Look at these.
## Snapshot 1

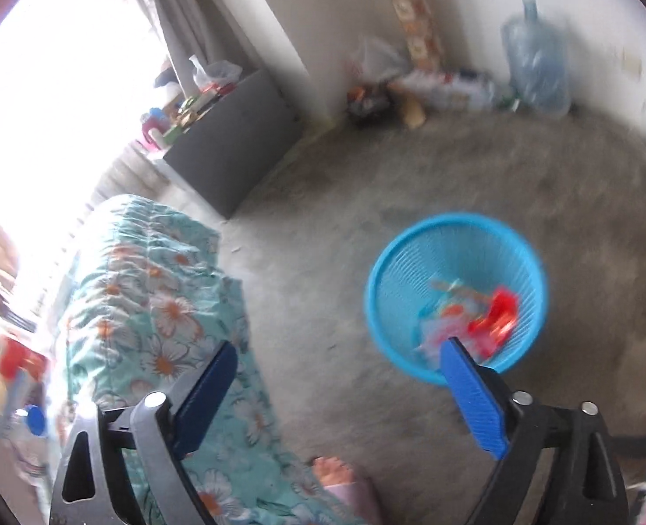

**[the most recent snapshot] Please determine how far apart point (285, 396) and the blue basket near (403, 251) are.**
17.4 inches

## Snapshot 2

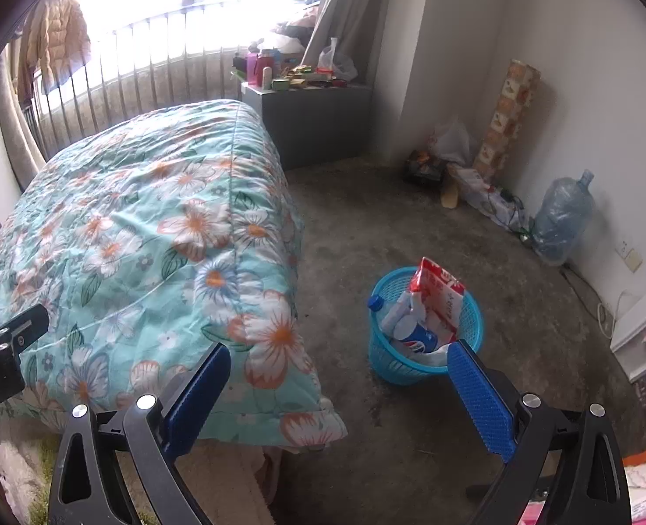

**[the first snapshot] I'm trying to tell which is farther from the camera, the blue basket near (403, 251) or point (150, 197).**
point (150, 197)

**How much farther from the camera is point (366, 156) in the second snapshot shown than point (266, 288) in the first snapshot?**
25.1 inches

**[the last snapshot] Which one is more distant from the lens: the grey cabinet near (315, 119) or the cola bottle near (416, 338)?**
the grey cabinet

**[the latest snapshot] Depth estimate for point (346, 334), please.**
28.3 inches

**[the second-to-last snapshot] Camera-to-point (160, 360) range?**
7.5 inches

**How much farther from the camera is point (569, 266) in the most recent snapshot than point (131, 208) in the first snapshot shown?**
24.4 inches

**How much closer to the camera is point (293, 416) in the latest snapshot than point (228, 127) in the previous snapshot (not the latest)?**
30.8 inches

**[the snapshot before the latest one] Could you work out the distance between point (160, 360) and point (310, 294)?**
21.3 inches

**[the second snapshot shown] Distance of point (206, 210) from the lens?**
9.6 inches

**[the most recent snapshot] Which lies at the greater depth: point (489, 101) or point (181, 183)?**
point (489, 101)

